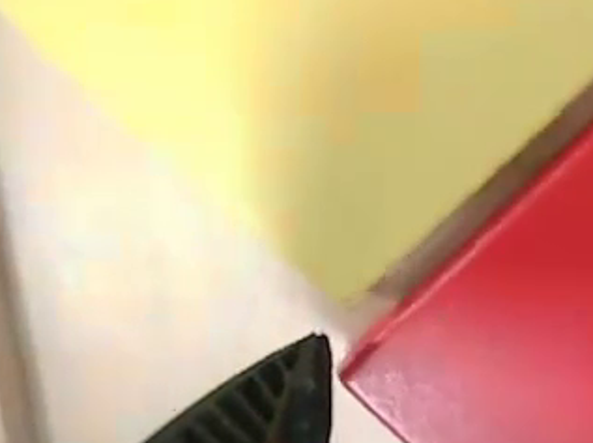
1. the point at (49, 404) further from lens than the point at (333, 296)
Yes
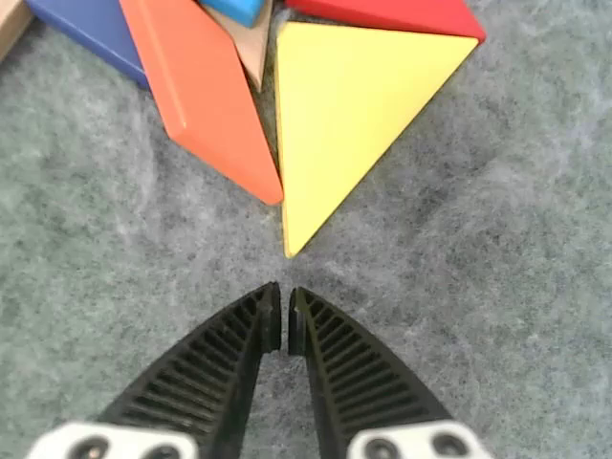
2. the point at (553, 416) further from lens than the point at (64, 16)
Yes
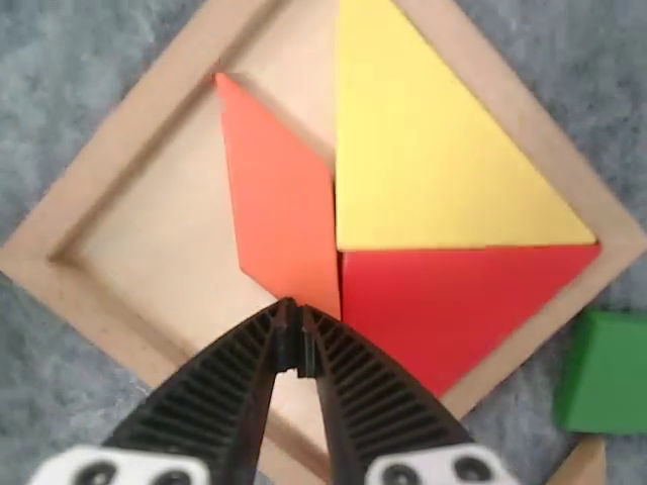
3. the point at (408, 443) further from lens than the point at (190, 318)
No
